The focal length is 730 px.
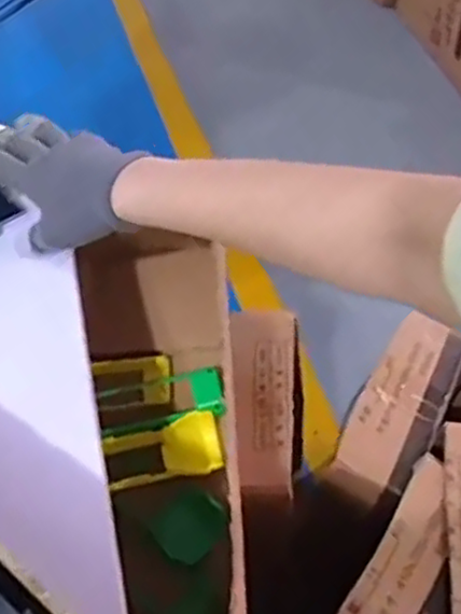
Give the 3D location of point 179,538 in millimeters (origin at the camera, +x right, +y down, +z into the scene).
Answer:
(-42, 183, 624)

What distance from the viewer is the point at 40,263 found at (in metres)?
0.55

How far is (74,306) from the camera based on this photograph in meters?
0.54

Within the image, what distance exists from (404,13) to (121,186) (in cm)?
143.0

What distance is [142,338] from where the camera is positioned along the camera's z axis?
682 mm

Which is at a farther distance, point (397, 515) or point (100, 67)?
point (100, 67)

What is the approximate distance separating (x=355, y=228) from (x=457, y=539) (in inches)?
16.13

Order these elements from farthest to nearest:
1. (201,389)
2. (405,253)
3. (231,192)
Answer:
(201,389)
(231,192)
(405,253)

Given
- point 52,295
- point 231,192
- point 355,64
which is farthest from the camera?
point 355,64

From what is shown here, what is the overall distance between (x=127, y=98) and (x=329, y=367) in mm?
839

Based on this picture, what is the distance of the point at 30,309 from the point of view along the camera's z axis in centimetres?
53.4

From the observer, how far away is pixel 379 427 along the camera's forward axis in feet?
2.48

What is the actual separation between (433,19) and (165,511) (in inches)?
51.29

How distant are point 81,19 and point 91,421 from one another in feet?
4.08

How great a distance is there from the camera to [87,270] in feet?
2.21

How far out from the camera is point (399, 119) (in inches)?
60.05

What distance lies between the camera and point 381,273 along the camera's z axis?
14.92 inches

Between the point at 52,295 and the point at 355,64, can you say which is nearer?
the point at 52,295

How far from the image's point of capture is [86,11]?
150.2cm

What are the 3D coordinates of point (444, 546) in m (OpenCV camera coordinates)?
(0.186, 0.205, 0.686)

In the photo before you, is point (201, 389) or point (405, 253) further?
point (201, 389)

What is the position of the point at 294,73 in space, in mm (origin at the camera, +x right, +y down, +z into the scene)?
(147, -532, 1617)

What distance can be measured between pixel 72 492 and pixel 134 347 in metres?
0.23
